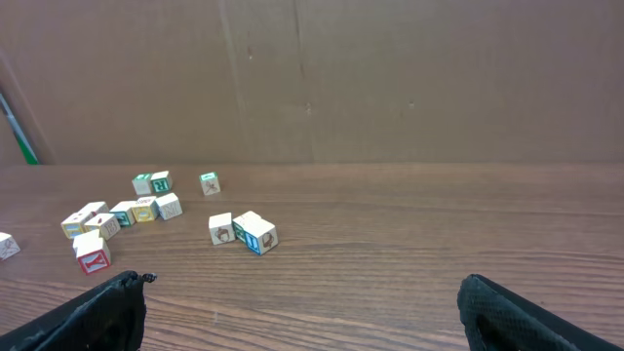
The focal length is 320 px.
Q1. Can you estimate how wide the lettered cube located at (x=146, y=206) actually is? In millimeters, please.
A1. Probably around 38 mm.

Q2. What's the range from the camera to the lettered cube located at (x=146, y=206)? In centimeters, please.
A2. The depth is 50.3 cm.

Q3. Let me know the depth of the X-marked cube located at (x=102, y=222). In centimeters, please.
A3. Maybe 47.1 cm.

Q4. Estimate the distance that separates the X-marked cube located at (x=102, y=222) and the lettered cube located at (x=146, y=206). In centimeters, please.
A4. I'd say 6.3 cm.

